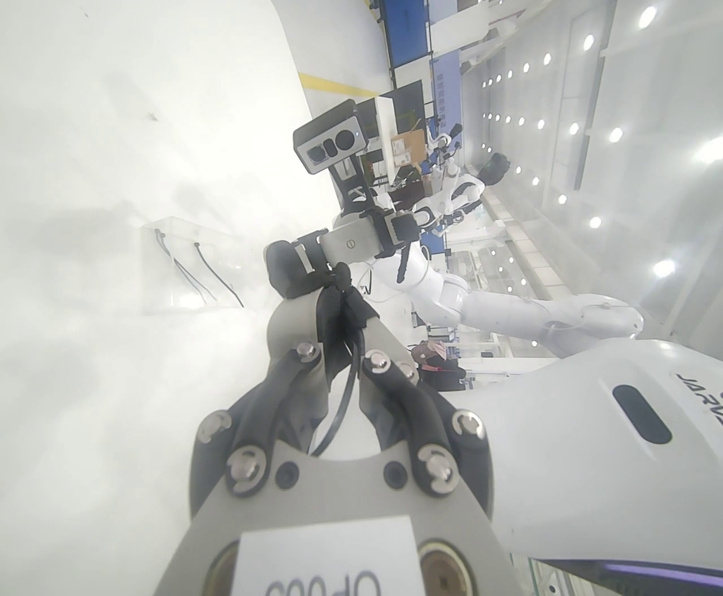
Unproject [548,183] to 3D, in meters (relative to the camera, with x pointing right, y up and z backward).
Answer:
(4.213, 2.376, -5.298)

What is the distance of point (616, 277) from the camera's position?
4148mm

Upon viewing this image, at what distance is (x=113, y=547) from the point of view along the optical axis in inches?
8.23

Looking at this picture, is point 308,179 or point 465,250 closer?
point 308,179

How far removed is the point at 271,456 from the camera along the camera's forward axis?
63 mm

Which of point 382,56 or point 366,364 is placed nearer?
point 366,364

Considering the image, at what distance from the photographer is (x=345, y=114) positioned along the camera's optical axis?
0.220 m

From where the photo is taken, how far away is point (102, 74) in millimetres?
240

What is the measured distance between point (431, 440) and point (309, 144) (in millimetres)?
250

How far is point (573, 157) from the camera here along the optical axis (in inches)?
181.73

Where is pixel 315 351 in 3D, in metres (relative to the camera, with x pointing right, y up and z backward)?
(-0.012, -0.020, -0.093)

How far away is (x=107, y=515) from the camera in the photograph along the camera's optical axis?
0.208 m

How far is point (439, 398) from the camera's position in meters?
0.081

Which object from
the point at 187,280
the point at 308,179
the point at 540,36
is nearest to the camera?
the point at 187,280

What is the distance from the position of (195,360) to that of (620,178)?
19.254 ft

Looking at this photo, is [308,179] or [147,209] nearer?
[147,209]

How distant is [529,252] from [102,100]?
666.4 cm

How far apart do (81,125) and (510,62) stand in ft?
27.067

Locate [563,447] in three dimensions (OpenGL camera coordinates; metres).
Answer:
(0.262, -0.184, -0.305)

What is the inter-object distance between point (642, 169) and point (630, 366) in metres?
5.211

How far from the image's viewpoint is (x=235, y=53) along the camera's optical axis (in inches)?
16.17

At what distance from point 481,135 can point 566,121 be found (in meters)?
1.646

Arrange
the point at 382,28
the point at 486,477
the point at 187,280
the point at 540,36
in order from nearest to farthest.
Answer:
1. the point at 486,477
2. the point at 187,280
3. the point at 382,28
4. the point at 540,36
